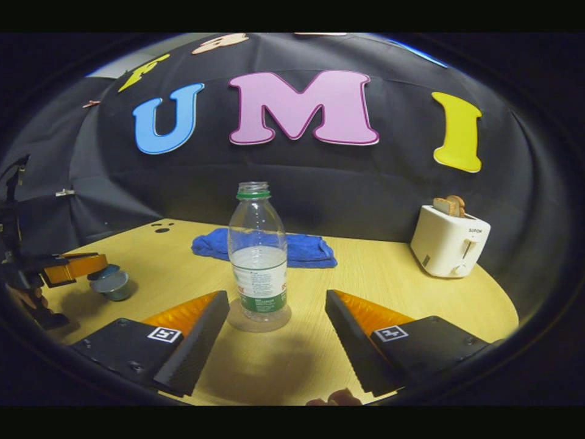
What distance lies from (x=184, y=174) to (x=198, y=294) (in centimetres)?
44.5

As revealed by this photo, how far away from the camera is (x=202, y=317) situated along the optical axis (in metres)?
0.09

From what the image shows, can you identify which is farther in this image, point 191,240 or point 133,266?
point 191,240

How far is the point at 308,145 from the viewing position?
47.0cm

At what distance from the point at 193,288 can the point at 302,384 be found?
0.26 m

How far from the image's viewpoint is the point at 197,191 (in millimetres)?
577

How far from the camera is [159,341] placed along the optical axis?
0.185 ft

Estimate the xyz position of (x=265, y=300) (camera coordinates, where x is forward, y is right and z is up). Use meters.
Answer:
(0.216, -0.029, -0.108)

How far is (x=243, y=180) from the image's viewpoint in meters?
0.54

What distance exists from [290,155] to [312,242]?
0.25 m

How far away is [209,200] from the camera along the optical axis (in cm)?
58.8

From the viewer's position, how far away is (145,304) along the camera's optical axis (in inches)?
9.16

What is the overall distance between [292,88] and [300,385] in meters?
0.65

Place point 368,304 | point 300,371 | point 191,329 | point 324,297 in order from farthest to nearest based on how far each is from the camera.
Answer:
point 324,297 → point 300,371 → point 368,304 → point 191,329

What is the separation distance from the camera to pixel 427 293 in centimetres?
28.9

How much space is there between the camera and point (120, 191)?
577 millimetres

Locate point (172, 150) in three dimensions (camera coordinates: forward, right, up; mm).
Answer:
(520, -370, 260)

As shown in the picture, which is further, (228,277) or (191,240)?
(191,240)

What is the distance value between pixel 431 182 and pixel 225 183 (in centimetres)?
58.1

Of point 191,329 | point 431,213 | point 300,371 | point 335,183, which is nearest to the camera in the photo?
point 191,329

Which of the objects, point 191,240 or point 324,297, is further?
point 191,240

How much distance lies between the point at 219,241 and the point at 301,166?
0.961 feet

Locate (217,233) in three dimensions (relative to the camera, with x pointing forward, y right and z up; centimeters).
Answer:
(49.6, -19.5, -3.9)
